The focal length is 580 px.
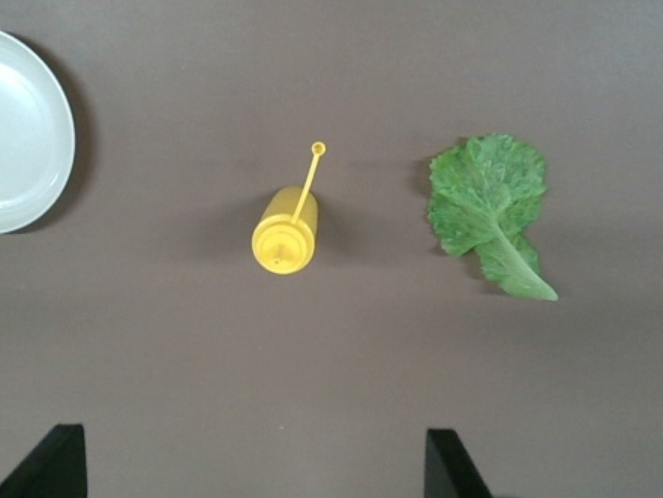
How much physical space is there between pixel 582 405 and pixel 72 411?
0.553 metres

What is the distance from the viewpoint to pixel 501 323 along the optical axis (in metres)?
0.607

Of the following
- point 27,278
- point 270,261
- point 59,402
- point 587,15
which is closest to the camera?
point 270,261

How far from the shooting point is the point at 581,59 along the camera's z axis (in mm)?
538

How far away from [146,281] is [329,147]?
232 mm

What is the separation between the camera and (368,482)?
656 millimetres

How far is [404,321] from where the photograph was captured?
60.6cm

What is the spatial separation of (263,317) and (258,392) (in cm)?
8.7

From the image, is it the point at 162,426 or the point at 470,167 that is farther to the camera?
the point at 162,426

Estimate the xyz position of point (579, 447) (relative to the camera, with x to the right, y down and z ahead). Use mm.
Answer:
(268, 215, 647)

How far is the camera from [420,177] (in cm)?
56.6

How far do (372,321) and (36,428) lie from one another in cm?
39.4

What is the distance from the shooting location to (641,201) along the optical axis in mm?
575

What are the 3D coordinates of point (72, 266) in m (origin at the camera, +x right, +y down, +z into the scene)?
(-0.268, 0.018, 0.586)

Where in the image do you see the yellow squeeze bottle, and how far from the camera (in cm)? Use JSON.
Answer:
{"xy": [285, 231], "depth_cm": 42.5}

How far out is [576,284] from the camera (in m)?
0.597

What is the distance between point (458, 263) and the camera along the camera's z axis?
0.590m

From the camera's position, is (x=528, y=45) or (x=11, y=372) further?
(x=11, y=372)
